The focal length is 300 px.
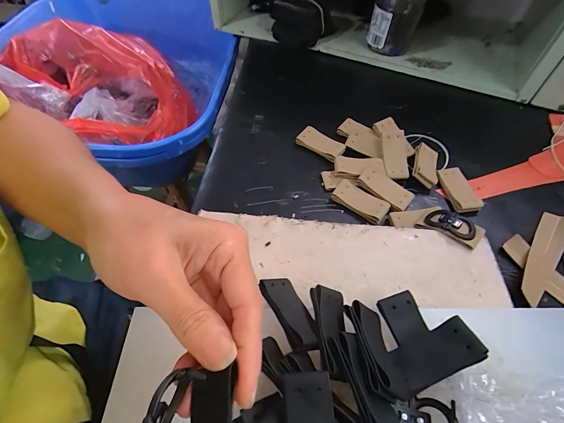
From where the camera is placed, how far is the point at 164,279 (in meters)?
0.139

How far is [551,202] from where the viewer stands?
0.369m

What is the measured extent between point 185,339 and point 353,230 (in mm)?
209

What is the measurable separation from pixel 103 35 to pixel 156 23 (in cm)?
25.4

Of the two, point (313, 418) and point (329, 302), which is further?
point (329, 302)

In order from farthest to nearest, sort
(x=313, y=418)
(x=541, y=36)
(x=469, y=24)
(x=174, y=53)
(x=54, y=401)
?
(x=174, y=53)
(x=469, y=24)
(x=541, y=36)
(x=54, y=401)
(x=313, y=418)

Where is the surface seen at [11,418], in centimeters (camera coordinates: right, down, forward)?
(-20.8, 15.8, 23.2)

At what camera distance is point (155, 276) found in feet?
0.453

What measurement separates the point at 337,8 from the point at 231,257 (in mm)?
703

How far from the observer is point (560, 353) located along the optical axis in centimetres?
21.5

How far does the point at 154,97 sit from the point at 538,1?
0.865 m

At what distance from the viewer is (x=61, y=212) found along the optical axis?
20.1 cm

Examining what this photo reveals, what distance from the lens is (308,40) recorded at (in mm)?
579

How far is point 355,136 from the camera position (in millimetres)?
408

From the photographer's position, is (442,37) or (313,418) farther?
(442,37)

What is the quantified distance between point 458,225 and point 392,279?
0.317 ft

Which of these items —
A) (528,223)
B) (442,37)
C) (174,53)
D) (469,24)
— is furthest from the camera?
(174,53)

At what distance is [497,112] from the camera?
1.685 ft

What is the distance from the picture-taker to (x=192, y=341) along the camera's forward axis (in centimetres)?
13.9

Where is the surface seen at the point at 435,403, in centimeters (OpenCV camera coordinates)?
(9.8, 12.2, 19.3)

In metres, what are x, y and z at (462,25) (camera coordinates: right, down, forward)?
(0.417, -0.429, 0.697)

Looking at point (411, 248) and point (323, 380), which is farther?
point (411, 248)

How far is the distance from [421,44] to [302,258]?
0.602 m
